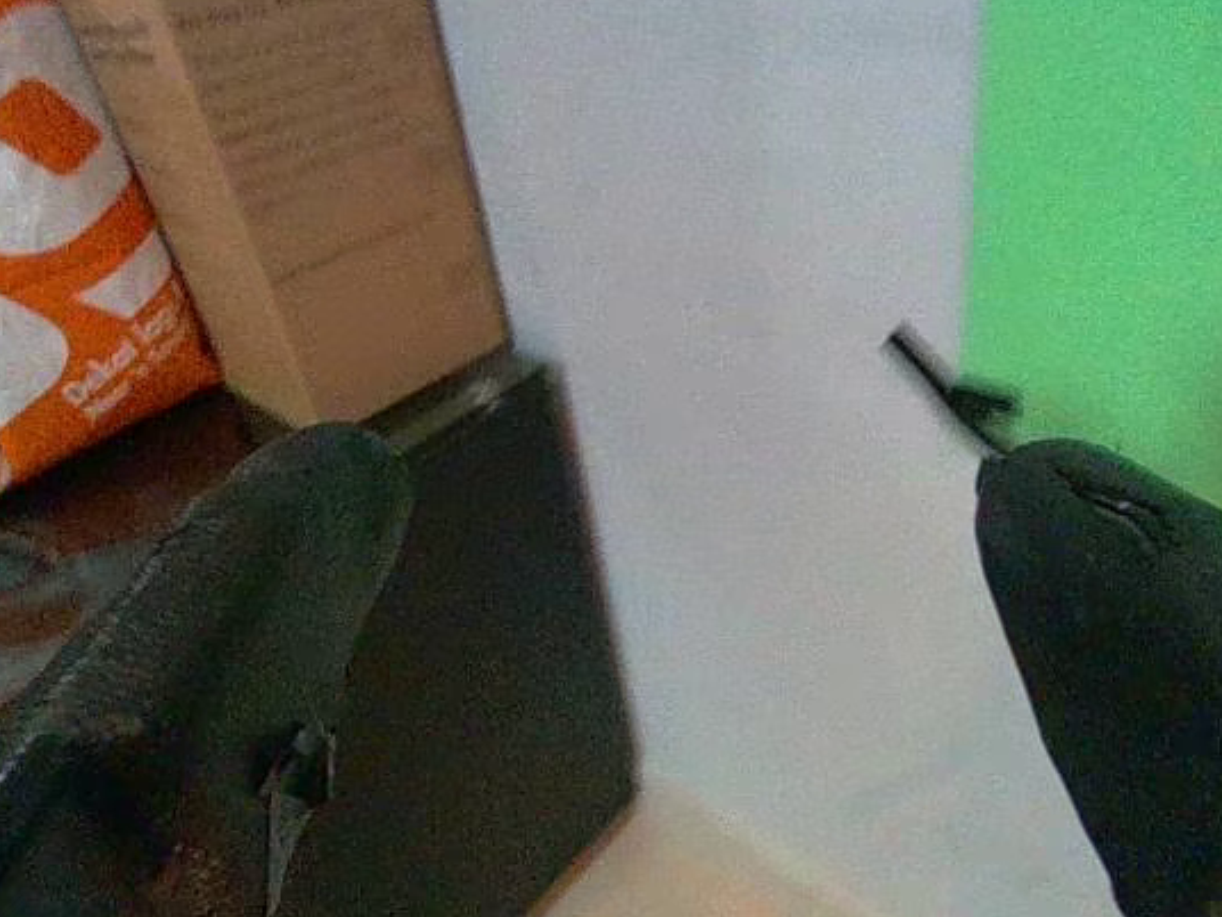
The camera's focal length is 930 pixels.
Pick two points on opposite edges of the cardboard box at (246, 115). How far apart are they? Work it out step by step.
Real size ≈ 21.5 cm
Opposite edges: (135, 163), (439, 33)
Size in the image = √((439 − 135)² + (163 − 33)²) = 331 px
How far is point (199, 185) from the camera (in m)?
0.546
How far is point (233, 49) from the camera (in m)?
0.494
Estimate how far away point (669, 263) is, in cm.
54.9
